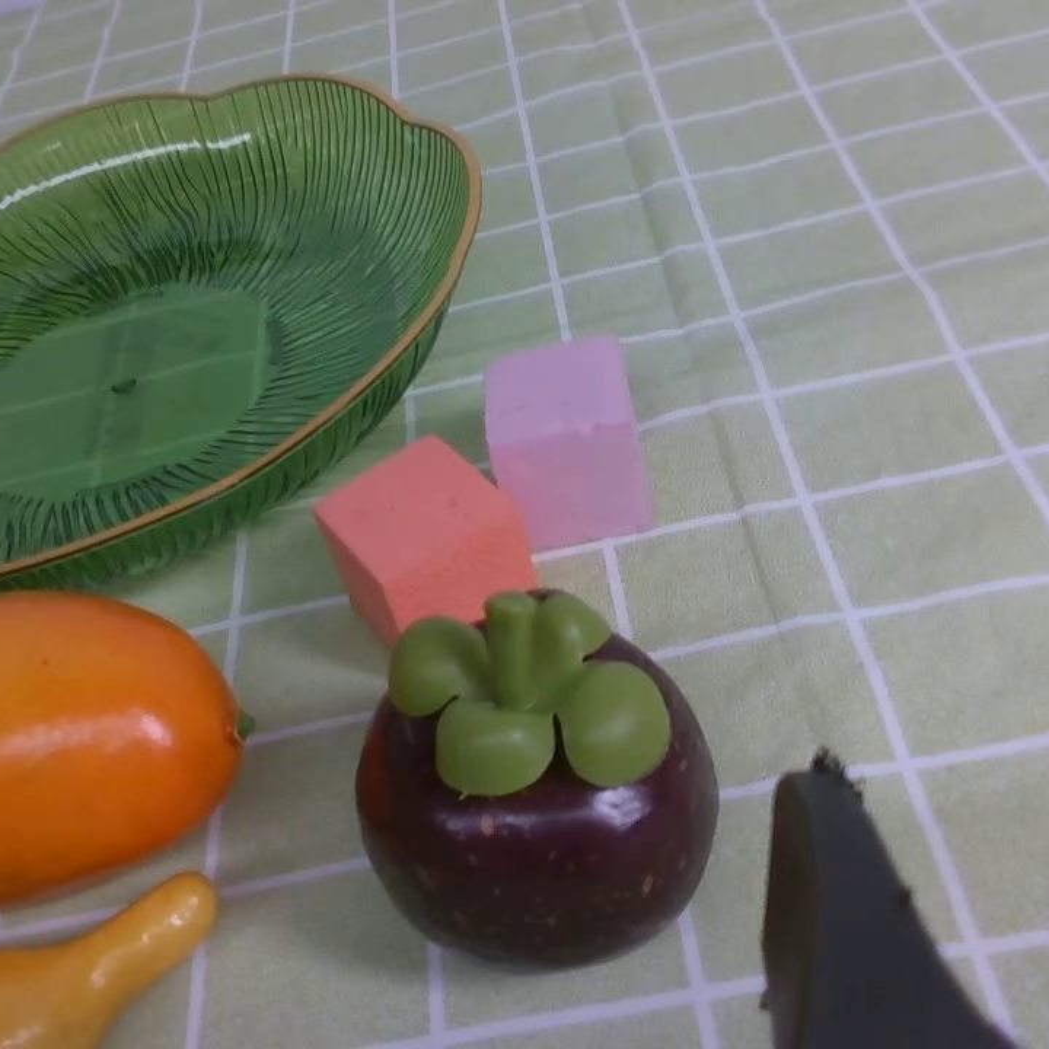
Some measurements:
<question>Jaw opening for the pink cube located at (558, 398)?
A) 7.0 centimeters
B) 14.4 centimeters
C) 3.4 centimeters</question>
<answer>C)</answer>
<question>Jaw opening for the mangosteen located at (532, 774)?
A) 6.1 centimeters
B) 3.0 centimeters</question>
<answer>A)</answer>
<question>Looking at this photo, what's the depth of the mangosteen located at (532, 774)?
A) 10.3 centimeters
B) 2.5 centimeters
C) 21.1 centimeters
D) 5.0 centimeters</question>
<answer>C)</answer>
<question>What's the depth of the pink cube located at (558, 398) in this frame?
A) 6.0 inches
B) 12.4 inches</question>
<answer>B)</answer>
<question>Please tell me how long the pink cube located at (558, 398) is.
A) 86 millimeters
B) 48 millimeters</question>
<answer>B)</answer>
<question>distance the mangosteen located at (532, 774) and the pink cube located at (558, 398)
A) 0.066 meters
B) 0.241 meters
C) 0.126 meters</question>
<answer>C)</answer>
